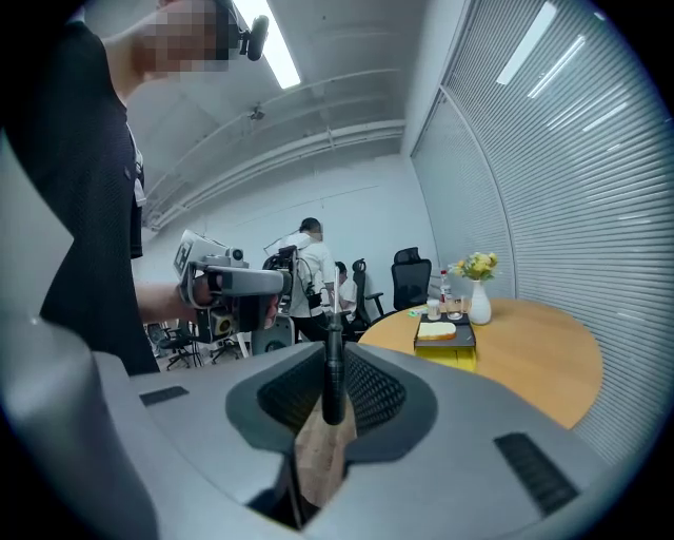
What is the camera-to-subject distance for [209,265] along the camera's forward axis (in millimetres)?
181

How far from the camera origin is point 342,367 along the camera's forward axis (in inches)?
3.91

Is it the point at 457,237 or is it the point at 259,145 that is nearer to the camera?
the point at 457,237

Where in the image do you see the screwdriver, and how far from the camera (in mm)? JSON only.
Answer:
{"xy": [333, 388], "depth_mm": 95}

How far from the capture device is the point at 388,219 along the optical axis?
2.052 m

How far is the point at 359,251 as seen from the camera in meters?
2.130

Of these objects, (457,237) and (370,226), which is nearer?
(457,237)

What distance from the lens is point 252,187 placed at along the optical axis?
2.456 m

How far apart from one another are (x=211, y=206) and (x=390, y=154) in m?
3.472

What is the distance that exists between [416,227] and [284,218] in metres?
1.920

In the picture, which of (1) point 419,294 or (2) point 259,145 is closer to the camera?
(1) point 419,294

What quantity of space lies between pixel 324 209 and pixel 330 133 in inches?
39.77

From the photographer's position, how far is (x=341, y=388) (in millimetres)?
95

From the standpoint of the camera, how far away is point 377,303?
5.718ft

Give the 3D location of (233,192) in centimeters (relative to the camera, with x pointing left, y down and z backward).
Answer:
(199.0, -139.7, -253.2)

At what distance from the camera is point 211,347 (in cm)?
213.1

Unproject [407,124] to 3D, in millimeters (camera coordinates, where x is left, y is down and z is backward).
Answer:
(-857, -1763, -1501)

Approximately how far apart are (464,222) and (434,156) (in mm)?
755
